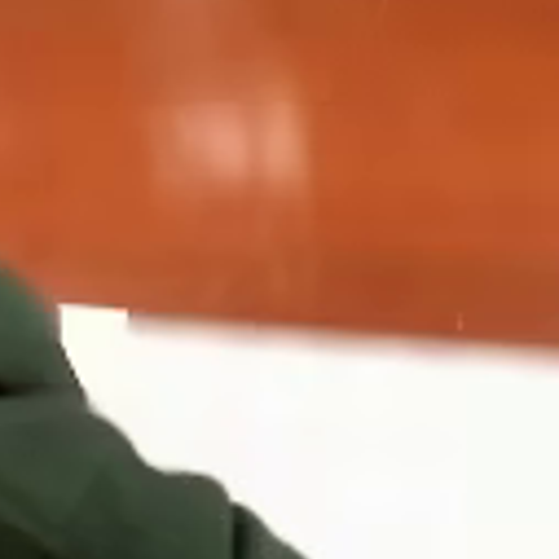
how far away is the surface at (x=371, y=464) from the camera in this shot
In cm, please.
73.9 centimeters
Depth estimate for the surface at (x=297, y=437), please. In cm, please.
76.1 centimeters
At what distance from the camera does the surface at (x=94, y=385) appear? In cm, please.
82.0 centimeters
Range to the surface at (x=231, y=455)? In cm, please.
76.0 centimeters
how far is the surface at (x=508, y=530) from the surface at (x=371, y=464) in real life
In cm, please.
10.6 centimeters
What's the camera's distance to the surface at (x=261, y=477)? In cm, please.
74.5 centimeters
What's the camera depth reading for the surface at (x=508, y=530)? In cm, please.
69.4 centimeters
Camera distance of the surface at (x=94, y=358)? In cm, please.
84.0 centimeters
